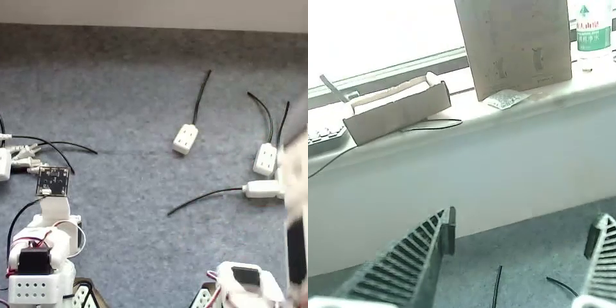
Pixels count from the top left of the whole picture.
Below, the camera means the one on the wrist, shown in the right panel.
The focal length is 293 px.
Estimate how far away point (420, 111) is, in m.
0.493
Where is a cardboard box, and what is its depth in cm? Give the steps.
Pixel: (398, 111)
Edges: (346, 126), (445, 86)
Size in the image = √((445 - 346)² + (126 - 86)²) = 107 px
True size ≈ 17.0 cm
Distance = focal length × true size / size in the image = 293 × 17.0 / 107 = 46.6 cm
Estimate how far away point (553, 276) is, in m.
0.483
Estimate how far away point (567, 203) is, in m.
0.636
